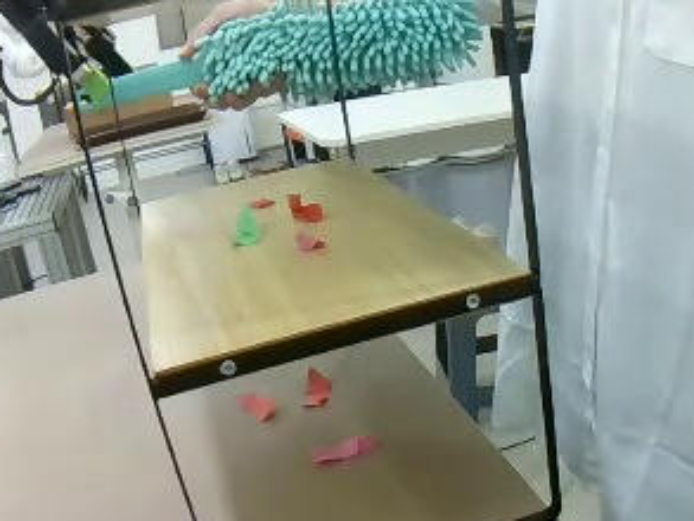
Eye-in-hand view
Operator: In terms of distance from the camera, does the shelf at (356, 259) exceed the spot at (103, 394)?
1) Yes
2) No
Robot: 2
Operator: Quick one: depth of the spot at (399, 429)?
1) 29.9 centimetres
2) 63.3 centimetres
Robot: 2
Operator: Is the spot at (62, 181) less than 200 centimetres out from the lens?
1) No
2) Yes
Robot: 1
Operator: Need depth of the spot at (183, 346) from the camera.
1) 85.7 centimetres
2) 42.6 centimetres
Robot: 2
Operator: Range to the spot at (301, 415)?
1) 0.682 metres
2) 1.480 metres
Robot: 1
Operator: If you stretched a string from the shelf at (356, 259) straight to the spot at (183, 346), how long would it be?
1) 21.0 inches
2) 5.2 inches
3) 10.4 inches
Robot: 2
